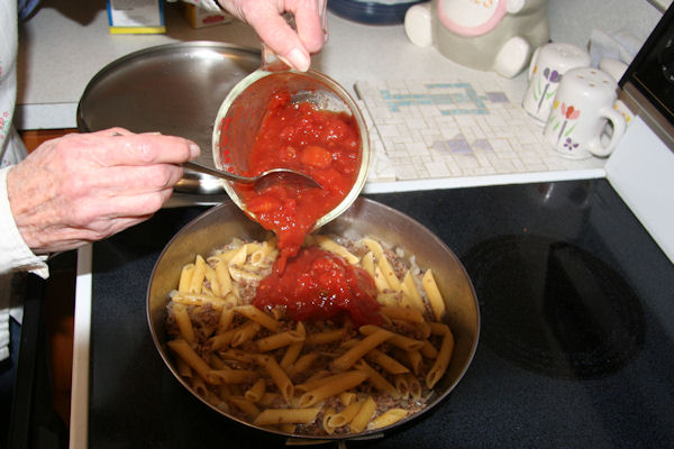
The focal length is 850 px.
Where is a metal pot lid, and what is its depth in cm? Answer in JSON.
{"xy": [170, 95], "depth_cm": 92.3}
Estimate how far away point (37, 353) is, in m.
0.763
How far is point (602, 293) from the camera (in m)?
0.828
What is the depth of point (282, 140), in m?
0.752
